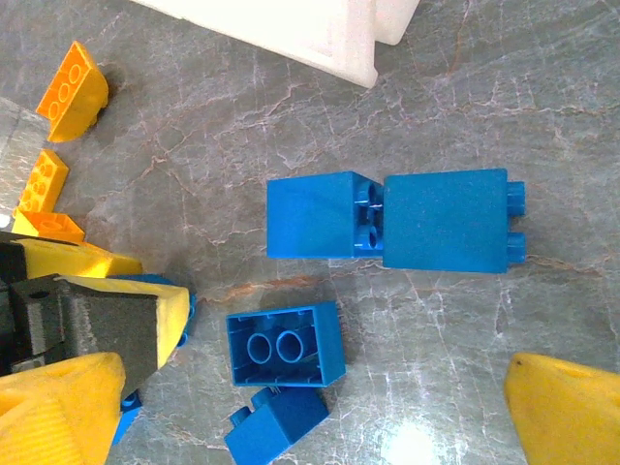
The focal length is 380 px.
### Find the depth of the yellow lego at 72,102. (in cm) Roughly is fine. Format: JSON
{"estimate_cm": 25}

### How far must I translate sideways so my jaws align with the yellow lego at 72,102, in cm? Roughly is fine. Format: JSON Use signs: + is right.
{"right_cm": -16}

